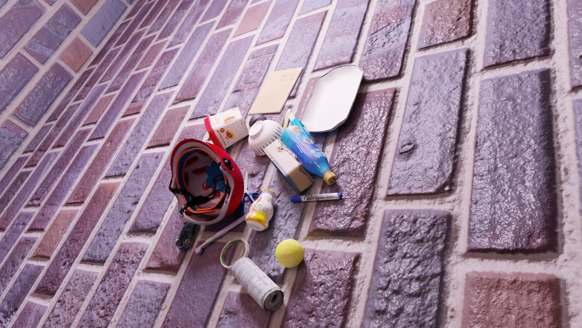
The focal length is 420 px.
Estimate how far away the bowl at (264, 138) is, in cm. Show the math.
Edges: (277, 122), (251, 148)
True size: about 11.3 cm
Size in pixels = sqrt((277 - 251)^2 + (148 - 122)^2) = 37 px
Depth = focal length * true size / size in pixels = 420 * 11.3 / 37 = 128.3 cm
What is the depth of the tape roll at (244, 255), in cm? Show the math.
Edges: (220, 263), (248, 242)
True size: about 9.0 cm
Size in pixels = sqrt((248 - 220)^2 + (263 - 242)^2) = 35 px
Depth = focal length * true size / size in pixels = 420 * 9.0 / 35 = 108.0 cm
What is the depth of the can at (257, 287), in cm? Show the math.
Edges: (235, 262), (279, 306)
True size: about 14.6 cm
Size in pixels = sqrt((279 - 235)^2 + (306 - 262)^2) = 62 px
Depth = focal length * true size / size in pixels = 420 * 14.6 / 62 = 98.9 cm
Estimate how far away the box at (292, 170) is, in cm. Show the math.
Edges: (271, 143), (307, 188)
True size: about 15.6 cm
Size in pixels = sqrt((307 - 271)^2 + (188 - 143)^2) = 58 px
Depth = focal length * true size / size in pixels = 420 * 15.6 / 58 = 113.0 cm
